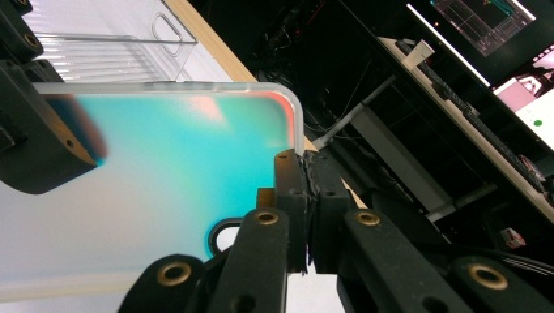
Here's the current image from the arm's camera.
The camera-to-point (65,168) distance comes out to 0.3 ft.
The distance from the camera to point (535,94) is 4.0 ft.
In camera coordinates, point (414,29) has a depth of 4.8 ft.
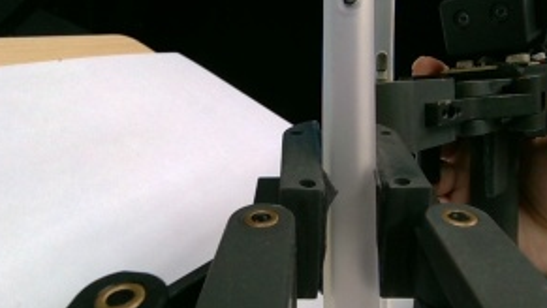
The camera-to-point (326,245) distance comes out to 0.3 ft.
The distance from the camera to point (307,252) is 0.3 ft.
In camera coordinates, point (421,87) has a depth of 0.5 ft.
